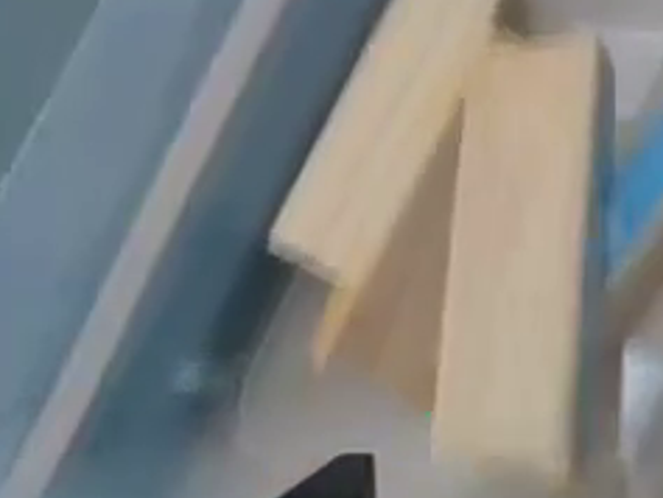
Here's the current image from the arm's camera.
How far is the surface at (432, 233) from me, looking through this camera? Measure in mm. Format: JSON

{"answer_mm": 184}

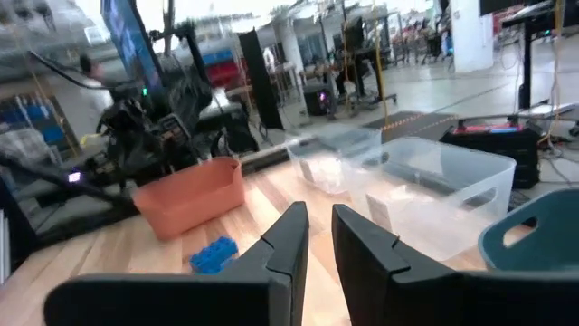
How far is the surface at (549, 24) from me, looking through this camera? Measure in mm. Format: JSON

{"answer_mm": 2248}

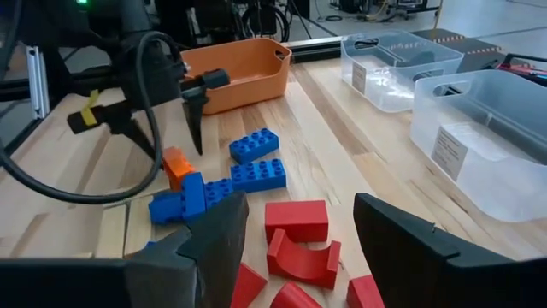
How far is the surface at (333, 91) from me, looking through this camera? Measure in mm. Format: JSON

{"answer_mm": 549}

